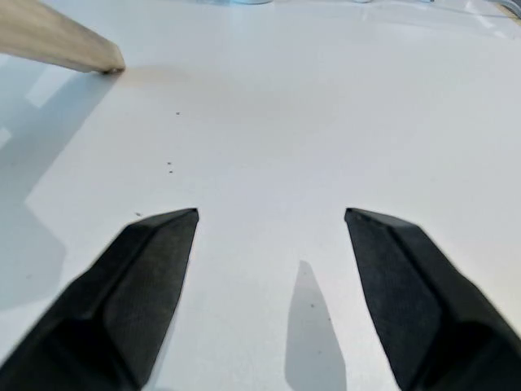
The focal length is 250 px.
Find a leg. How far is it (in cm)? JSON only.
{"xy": [37, 32], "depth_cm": 14.4}
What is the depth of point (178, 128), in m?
0.180
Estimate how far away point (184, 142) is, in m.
0.171
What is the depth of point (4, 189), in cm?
14.3
